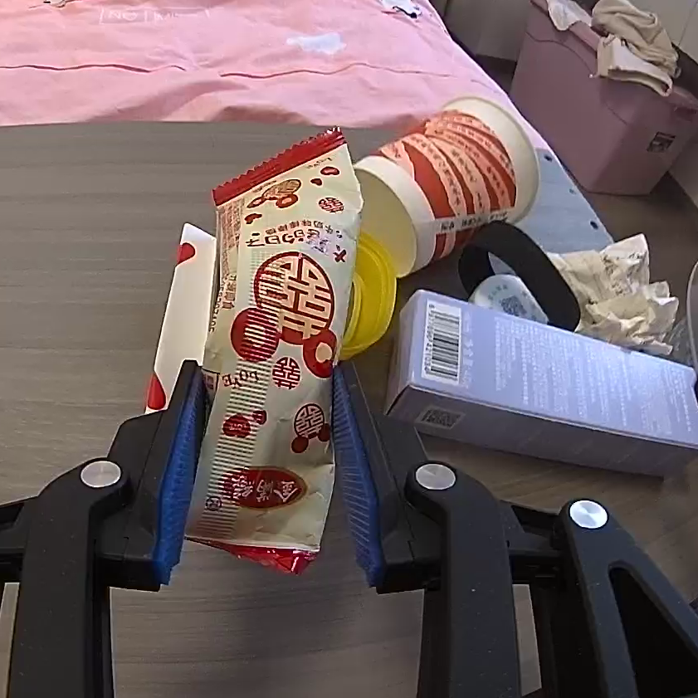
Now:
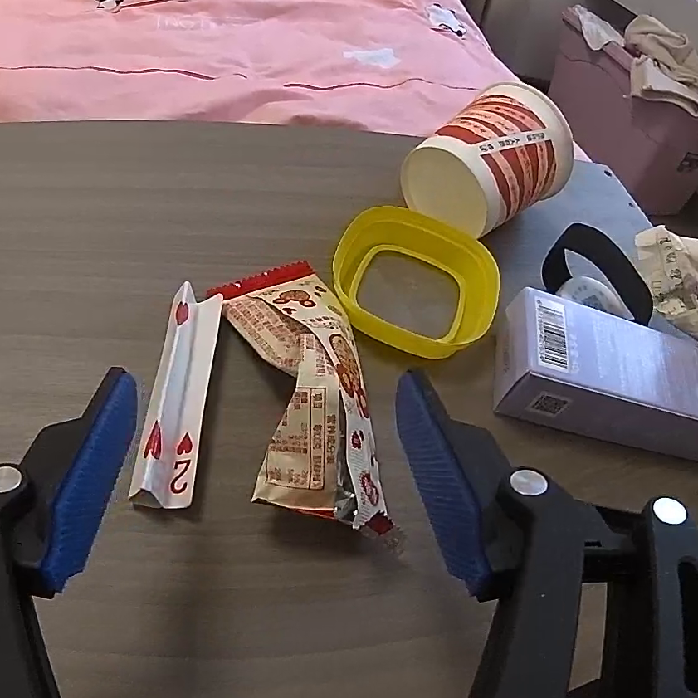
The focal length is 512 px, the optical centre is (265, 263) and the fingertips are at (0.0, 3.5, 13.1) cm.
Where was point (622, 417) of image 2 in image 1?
[527, 430]
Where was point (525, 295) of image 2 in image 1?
[417, 298]
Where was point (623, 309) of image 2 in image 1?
[539, 312]
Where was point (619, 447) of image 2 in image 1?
[531, 459]
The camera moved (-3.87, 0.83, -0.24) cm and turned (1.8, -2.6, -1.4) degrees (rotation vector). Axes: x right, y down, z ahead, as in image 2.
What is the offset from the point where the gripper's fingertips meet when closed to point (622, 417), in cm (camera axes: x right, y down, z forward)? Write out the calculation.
In image 1: (527, 430)
Lens distortion: too large to triangulate
Depth: about 15.9 cm
Right of the camera: about 14.1 cm
Down from the camera: about 6.1 cm
Offset = (right, down, depth) - fingertips = (14.1, 6.1, 15.9) - (0.0, 3.5, 13.1) = (14.1, 2.6, 2.8) cm
Would closing now pinch that exact spot? no
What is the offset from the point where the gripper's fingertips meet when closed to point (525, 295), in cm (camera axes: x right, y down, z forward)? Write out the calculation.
In image 1: (417, 298)
Lens distortion: too large to triangulate
Depth: about 18.5 cm
Right of the camera: about 10.4 cm
Down from the camera: about 1.3 cm
Offset = (right, down, depth) - fingertips = (10.4, 1.3, 18.5) - (0.0, 3.5, 13.1) = (10.4, -2.2, 5.4) cm
Would closing now pinch that exact spot? no
